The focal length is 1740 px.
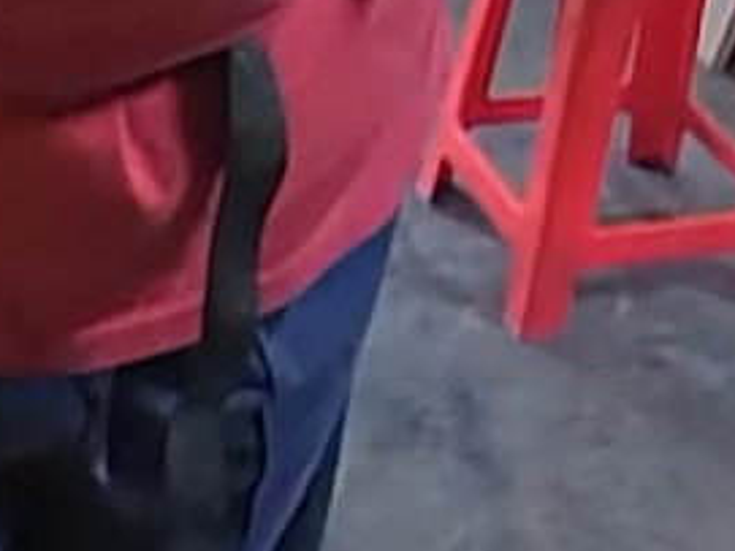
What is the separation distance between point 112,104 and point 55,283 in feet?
0.222

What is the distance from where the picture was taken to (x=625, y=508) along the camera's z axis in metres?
1.685

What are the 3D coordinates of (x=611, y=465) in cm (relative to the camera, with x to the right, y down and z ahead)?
(23.9, 18.6, 174.3)

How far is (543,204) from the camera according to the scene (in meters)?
1.813

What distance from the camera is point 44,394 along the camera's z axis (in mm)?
608

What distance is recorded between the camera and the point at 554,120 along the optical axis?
178.9cm

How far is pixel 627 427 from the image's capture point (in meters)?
1.798

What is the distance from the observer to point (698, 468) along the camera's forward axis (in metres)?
1.753

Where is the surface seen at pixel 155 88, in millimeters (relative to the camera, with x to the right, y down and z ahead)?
(-62, -55, 507)

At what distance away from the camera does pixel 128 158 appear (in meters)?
0.506

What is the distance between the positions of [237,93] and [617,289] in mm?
1445

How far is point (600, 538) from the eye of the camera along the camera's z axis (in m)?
1.639

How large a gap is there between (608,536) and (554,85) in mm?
454

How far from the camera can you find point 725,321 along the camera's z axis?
75.41 inches

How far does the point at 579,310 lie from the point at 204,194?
4.595 feet

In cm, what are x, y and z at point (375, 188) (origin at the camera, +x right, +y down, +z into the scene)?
(0.3, -3.1, 61.9)

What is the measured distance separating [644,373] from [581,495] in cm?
21.6
